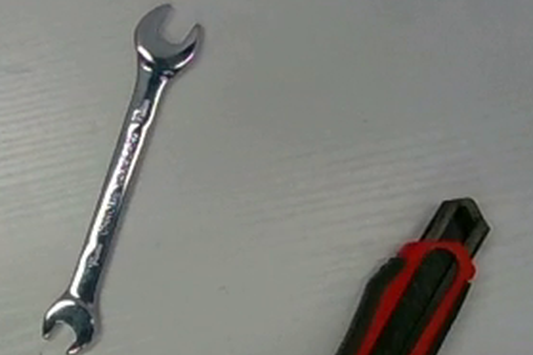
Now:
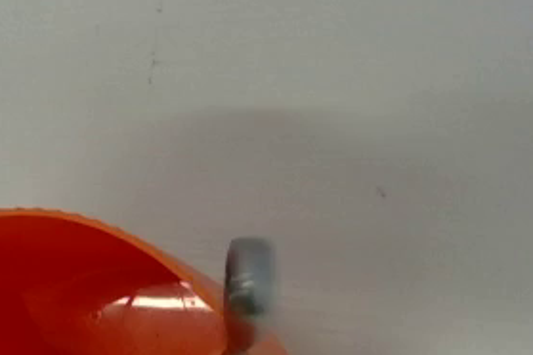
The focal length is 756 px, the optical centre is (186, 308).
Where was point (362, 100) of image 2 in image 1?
out of view
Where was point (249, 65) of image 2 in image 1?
out of view
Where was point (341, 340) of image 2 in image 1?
out of view
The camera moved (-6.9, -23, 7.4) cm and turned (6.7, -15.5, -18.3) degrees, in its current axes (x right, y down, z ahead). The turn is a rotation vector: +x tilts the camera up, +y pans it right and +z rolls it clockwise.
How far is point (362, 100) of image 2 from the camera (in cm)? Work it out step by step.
Match in image 1: out of view, so can't triangulate
Depth by eye ≈ 26.8 cm
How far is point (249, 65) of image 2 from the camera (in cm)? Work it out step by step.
Match in image 1: out of view, so can't triangulate
Depth by eye ≈ 28.2 cm
